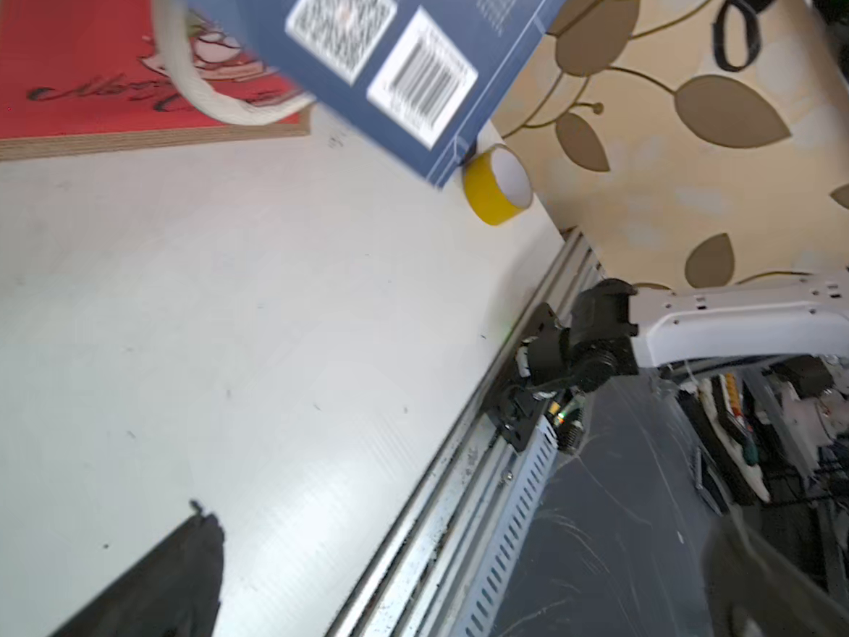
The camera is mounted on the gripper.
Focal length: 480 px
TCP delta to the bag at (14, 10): left by 0.206 m, up by 0.087 m, forward by 0.185 m
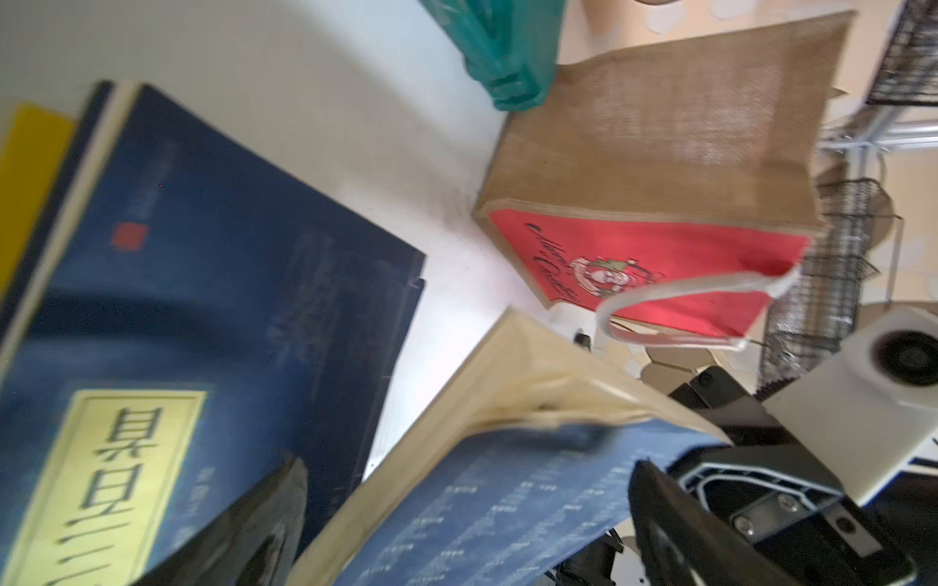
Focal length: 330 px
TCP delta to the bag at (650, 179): right by 0.152 m, up by 0.044 m, forward by 0.219 m
